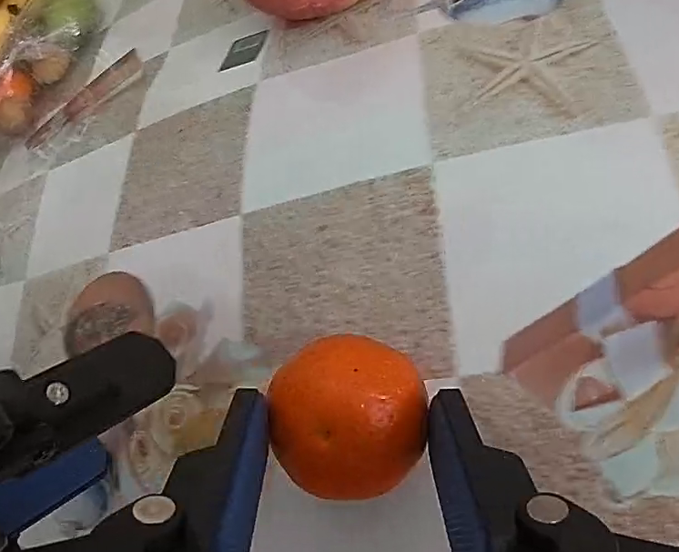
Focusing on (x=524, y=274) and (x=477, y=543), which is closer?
(x=477, y=543)

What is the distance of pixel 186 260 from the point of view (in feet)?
0.62

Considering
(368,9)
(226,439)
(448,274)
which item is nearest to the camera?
(226,439)

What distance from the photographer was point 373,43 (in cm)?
19.2

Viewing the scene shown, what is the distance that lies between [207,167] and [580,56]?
0.14 m

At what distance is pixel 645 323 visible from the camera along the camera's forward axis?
0.391ft

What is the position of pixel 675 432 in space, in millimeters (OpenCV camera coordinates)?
(77, 36, 108)

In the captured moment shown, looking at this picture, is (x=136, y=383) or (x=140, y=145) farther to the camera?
(x=140, y=145)

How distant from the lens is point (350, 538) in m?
0.13

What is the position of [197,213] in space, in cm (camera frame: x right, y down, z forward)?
(-5.1, -2.2, 19.5)

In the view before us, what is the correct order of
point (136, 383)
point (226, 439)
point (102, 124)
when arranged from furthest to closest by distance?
point (102, 124) > point (136, 383) > point (226, 439)

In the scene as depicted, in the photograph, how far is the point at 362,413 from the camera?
11.2cm

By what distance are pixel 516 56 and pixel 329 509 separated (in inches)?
5.72

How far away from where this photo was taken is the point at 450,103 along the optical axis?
0.537ft

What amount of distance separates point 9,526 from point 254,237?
4.85 inches

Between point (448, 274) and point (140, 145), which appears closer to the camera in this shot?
point (448, 274)

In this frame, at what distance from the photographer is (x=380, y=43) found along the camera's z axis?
190mm

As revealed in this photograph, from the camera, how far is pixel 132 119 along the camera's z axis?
0.24 meters

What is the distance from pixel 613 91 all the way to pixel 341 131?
8.7cm

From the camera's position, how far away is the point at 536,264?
13.6 cm

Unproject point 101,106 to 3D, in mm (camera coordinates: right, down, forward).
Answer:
(-125, -88, 265)

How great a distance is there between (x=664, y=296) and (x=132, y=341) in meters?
0.13

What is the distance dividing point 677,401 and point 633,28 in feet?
0.37
